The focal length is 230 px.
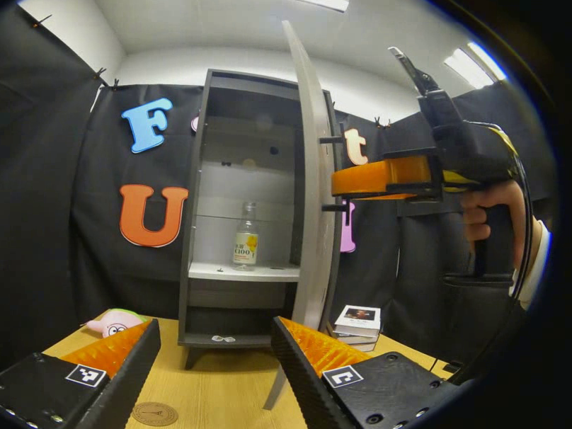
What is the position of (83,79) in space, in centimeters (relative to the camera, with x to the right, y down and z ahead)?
(-87.8, -78.1, 56.1)

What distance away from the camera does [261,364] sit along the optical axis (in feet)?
1.72

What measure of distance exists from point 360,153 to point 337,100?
46.8 centimetres

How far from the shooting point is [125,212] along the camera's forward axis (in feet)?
2.50

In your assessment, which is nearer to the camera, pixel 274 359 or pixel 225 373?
pixel 225 373

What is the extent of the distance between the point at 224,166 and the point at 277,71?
1.17m

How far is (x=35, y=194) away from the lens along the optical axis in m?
0.44

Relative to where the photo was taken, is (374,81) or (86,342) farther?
(374,81)

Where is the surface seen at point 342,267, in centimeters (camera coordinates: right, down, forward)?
(31.1, 30.8, 114.1)

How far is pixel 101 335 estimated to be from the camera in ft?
1.47

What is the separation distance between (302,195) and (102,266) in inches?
34.33

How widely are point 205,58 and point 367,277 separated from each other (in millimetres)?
1903

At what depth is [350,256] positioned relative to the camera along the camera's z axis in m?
1.16

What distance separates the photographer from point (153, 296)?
2.510ft

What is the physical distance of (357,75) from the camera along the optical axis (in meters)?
1.43

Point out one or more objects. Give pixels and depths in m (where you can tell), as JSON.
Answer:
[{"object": "cabinet", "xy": [197, 178], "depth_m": 0.482}, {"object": "coaster", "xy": [154, 413]}, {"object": "door", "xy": [313, 178]}, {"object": "bottle", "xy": [246, 238], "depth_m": 0.558}, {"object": "table", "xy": [225, 418]}]

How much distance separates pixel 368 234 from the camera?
3.958 feet

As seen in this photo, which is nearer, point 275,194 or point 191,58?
point 275,194
